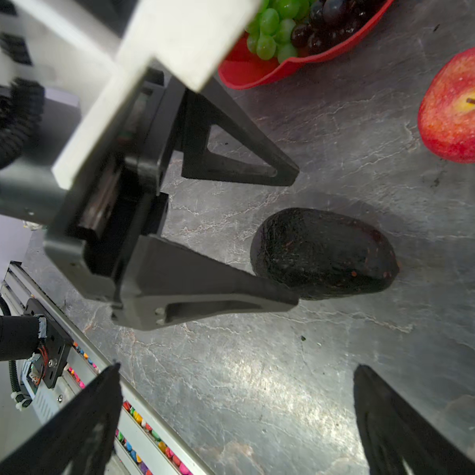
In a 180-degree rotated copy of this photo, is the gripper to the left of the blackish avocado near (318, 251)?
no
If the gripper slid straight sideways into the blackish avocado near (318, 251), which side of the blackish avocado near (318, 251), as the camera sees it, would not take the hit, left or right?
right
